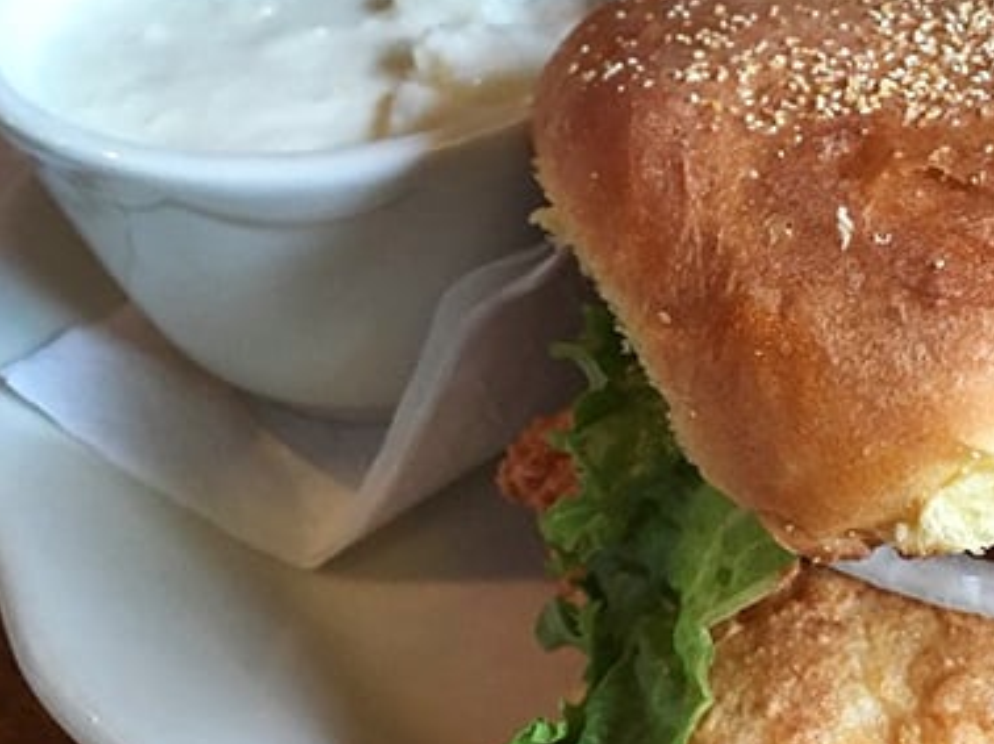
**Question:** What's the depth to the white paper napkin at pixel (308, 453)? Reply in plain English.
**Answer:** 36.4 centimeters, roughly.

